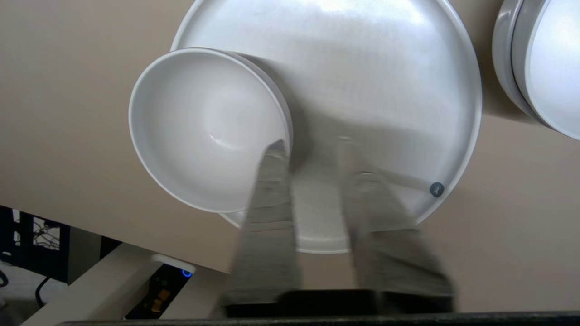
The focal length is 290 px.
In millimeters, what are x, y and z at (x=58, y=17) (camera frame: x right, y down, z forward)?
(-210, -134, 263)

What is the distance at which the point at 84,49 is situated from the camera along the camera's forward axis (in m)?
0.27

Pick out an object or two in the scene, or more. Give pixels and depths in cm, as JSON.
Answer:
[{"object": "large white plate", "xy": [362, 68], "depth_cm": 22.1}, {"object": "white bowl", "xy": [204, 127], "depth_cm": 26.4}]

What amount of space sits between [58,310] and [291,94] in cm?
31.5

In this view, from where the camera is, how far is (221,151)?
27.0cm

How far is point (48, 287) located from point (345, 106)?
0.60 metres

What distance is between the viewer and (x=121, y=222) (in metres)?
0.35

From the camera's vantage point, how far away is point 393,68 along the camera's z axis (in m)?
0.21

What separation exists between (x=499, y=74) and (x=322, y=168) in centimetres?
14.4

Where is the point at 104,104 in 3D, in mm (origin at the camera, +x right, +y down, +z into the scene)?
(-186, -60, 292)

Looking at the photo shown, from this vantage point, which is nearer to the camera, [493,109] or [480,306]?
[493,109]

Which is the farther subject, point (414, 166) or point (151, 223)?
point (151, 223)

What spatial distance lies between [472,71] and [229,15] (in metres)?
0.18

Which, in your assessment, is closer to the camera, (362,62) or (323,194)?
(362,62)

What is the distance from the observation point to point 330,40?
218mm

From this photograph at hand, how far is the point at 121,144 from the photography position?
1.009ft

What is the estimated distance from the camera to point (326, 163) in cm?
25.9

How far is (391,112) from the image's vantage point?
0.23 m
